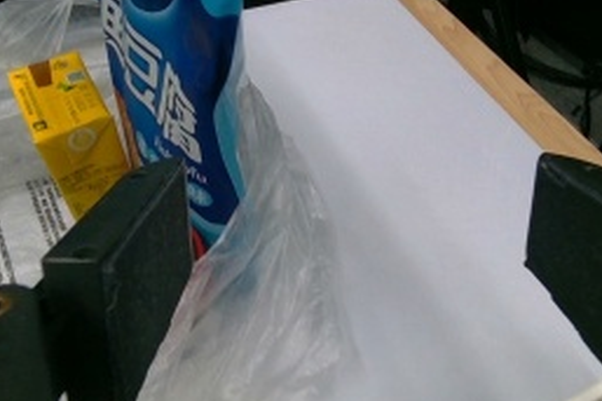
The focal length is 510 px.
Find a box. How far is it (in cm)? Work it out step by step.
Position in the image: (69, 118)
Edge pixels: (37, 149), (109, 110)
Size in pixels = sqrt((109 - 37)^2 + (149 - 110)^2) = 82 px
Real size ≈ 3.9 cm
Distance = focal length * real size / size in pixels = 510 * 3.9 / 82 = 24.3 cm
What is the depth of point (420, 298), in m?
0.320
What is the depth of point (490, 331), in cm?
30.8
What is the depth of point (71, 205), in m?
0.288
